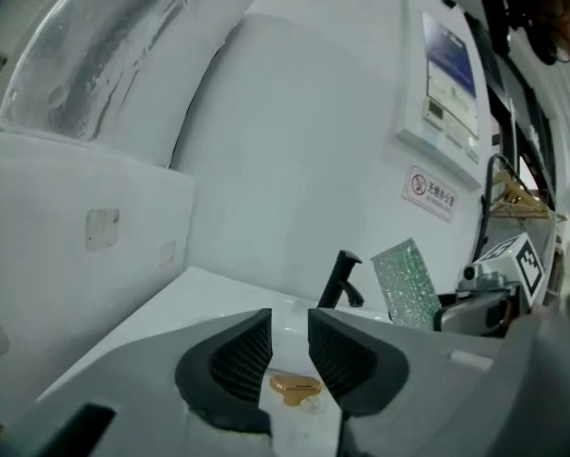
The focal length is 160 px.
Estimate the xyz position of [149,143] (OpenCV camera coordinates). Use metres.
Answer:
(-0.282, -0.176, 0.265)

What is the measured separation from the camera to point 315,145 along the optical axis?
1.338 ft

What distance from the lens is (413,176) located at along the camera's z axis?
42.2cm

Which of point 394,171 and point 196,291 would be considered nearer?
point 196,291

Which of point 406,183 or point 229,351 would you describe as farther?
point 406,183

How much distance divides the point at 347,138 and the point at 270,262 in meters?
0.406

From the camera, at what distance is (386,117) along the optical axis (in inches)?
15.62

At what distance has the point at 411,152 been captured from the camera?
0.412 metres

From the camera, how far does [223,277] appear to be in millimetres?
405

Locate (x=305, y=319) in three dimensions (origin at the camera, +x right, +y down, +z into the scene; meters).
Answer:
(0.046, 0.212, 0.352)

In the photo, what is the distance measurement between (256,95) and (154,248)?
1.514 ft

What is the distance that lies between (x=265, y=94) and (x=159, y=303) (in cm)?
55.5

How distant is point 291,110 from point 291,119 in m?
0.027

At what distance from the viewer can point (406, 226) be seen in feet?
1.450

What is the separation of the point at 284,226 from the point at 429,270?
539 mm

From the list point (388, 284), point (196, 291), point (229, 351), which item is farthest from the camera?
point (196, 291)

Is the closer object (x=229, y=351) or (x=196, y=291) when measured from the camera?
(x=229, y=351)

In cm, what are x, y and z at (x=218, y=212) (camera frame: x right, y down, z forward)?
(-17.6, -4.2, 42.2)

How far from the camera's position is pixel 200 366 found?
0.158 ft

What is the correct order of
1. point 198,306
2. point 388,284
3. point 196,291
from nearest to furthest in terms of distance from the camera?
point 388,284, point 198,306, point 196,291

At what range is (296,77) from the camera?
1.242 feet

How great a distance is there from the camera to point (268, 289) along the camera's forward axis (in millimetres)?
453

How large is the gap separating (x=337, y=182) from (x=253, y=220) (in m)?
0.246
